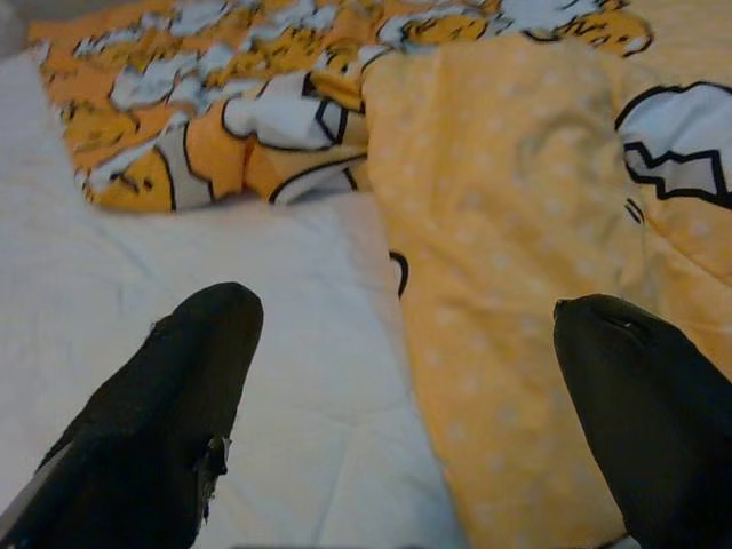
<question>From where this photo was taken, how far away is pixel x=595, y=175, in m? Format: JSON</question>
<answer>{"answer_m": 0.288}</answer>
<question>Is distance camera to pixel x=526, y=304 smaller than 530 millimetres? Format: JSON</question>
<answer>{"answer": true}</answer>
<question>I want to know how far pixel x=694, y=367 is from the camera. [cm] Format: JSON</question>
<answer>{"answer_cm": 6.7}</answer>
